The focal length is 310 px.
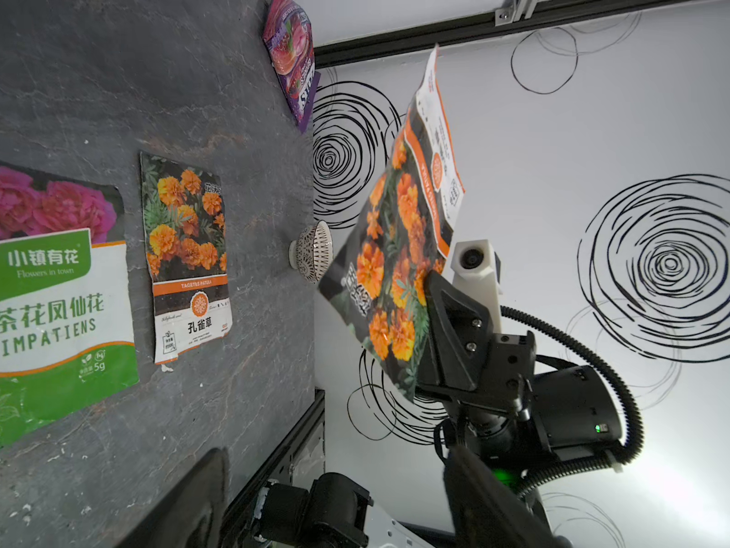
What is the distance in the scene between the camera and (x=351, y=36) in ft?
2.205

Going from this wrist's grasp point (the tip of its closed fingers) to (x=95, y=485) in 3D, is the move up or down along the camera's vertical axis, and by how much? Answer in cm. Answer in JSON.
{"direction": "down", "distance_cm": 9.3}

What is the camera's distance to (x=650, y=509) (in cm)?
63.8

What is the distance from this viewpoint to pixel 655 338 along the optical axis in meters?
0.630

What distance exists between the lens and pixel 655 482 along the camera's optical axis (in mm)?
636

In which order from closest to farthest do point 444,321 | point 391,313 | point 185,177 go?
point 391,313
point 444,321
point 185,177

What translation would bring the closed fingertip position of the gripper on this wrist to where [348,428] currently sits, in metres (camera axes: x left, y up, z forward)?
(0.033, -0.293, 0.630)

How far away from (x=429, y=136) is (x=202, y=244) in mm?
246

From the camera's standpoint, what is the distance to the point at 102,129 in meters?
0.210

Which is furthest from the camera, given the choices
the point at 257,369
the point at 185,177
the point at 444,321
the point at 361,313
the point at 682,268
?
the point at 682,268

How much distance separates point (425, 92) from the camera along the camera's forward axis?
0.203 metres

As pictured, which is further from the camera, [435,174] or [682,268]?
[682,268]

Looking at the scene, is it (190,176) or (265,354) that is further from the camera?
(265,354)

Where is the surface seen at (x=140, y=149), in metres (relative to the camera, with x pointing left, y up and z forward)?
(0.191, 0.099, 0.242)

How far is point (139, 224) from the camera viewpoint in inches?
9.52

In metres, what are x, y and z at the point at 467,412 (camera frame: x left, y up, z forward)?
(-0.081, -0.105, 0.256)

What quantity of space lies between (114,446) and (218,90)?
35.1 centimetres

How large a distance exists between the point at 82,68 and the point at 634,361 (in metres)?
0.881

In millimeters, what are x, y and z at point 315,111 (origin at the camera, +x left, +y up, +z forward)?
(122, 363, 728)

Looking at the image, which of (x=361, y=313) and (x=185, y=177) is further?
(x=185, y=177)

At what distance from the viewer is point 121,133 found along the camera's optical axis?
8.83 inches

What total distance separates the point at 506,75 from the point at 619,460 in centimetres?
66.3

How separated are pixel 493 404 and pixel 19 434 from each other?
29.6 centimetres

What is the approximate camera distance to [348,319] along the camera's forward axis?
134mm

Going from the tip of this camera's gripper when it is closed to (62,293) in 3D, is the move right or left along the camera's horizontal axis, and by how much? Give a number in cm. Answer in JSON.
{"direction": "left", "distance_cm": 18.7}

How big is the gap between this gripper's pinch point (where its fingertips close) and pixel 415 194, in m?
0.142

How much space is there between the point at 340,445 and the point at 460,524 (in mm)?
726
